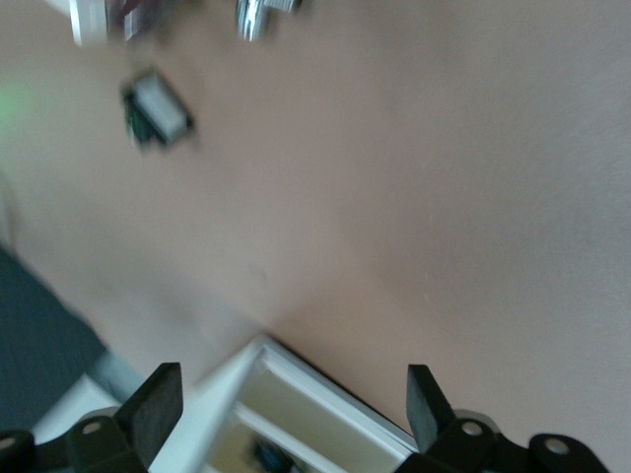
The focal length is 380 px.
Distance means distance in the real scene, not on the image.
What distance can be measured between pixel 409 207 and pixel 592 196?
11.0 cm

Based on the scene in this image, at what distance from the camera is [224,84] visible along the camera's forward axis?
27.3 cm

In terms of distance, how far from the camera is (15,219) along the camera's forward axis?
0.547 m

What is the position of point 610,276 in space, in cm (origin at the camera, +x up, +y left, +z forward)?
(-2.4, -19.4, 25.1)

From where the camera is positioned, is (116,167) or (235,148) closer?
(235,148)

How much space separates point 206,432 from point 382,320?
0.219 m

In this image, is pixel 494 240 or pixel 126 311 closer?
pixel 494 240

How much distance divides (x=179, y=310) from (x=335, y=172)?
0.353m

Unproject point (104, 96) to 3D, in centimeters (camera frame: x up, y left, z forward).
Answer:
(12.5, 18.5, 32.6)

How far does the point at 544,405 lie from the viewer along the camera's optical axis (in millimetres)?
361

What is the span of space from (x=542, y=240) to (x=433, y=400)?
7.18 inches

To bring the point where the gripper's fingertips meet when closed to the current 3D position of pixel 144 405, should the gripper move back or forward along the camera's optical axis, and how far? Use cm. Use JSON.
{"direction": "back", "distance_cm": 4.4}

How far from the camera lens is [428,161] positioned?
0.823 feet

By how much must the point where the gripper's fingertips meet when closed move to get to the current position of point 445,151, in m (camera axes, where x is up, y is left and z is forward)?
(0.119, -0.091, 0.078)

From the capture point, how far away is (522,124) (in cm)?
21.5

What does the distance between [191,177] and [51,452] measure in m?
0.274

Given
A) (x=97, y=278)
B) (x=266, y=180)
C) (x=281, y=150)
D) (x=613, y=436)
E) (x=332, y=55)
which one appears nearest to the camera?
(x=332, y=55)

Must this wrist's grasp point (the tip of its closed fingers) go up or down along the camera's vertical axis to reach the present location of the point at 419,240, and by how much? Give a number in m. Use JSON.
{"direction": "up", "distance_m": 0.062}

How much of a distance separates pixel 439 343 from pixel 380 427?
0.195 metres

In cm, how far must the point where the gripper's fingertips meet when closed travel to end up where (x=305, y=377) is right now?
32.7

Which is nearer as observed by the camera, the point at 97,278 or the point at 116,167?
the point at 116,167

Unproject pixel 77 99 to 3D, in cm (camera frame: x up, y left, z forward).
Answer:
(12.8, 21.8, 34.2)

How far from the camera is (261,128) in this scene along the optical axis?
285 millimetres

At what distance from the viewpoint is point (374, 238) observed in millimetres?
312

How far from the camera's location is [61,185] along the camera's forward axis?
17.45 inches

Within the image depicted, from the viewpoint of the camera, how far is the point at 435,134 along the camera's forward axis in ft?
0.778

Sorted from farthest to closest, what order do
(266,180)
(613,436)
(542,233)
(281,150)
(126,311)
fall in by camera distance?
(126,311), (613,436), (266,180), (281,150), (542,233)
